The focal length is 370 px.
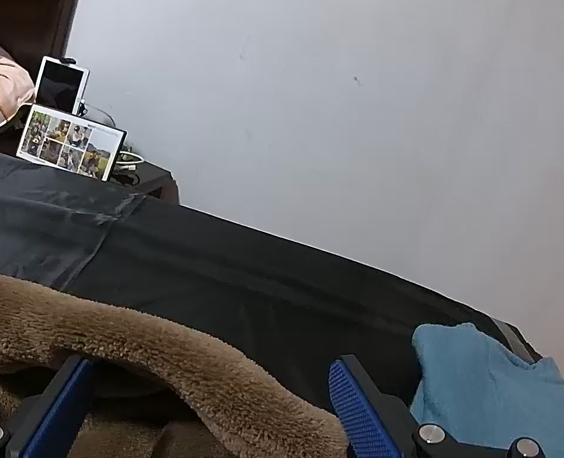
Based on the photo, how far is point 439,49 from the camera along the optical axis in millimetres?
724

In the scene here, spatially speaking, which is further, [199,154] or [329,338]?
[199,154]

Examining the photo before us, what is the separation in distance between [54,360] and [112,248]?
203 millimetres

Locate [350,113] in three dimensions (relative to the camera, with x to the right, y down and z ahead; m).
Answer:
(0.168, -0.272, 0.828)

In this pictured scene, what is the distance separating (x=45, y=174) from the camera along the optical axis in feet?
1.18

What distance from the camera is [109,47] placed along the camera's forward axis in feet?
2.97

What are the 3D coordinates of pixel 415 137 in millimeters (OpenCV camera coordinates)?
(318, -216, 807)

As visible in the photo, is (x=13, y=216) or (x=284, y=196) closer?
(x=13, y=216)

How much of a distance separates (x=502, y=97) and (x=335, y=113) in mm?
423

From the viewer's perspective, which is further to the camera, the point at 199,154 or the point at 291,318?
the point at 199,154

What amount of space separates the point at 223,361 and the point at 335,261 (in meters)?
0.33

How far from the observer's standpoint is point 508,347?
43.9 centimetres

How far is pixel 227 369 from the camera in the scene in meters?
0.11

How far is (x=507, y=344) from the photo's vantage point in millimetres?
445

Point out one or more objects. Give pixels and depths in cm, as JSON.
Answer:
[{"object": "blue towel", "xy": [501, 407], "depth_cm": 23.2}]

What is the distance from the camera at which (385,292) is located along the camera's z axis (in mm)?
421

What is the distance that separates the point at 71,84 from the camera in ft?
2.52

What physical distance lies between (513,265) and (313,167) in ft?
1.93
